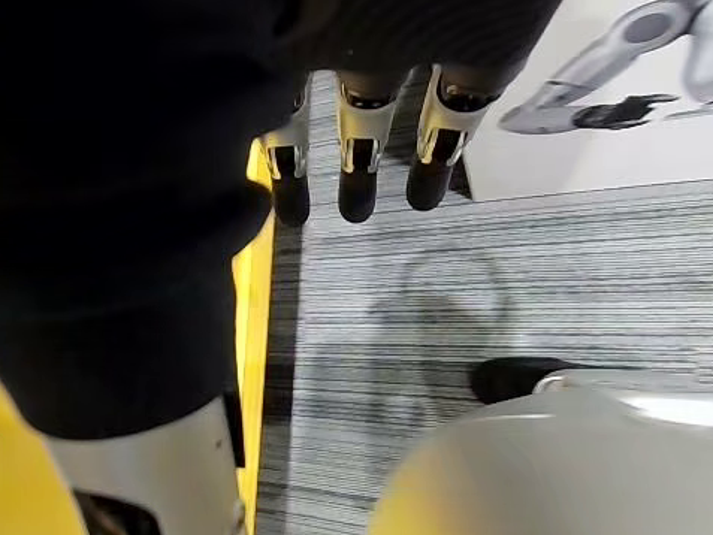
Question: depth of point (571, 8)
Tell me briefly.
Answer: The depth is 29.6 centimetres.

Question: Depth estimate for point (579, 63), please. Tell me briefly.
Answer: The camera is 34.1 centimetres from point (579, 63).

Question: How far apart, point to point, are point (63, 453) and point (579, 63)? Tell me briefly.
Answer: It comes to 38.7 centimetres.

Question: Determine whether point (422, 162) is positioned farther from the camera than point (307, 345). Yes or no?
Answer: No

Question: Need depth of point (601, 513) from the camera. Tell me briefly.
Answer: I'd say 9.7 centimetres.

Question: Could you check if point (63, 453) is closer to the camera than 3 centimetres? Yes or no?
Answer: No

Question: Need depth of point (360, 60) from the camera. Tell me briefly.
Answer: Depth: 6.9 centimetres.

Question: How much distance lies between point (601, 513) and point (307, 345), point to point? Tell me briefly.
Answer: Approximately 54.2 centimetres.

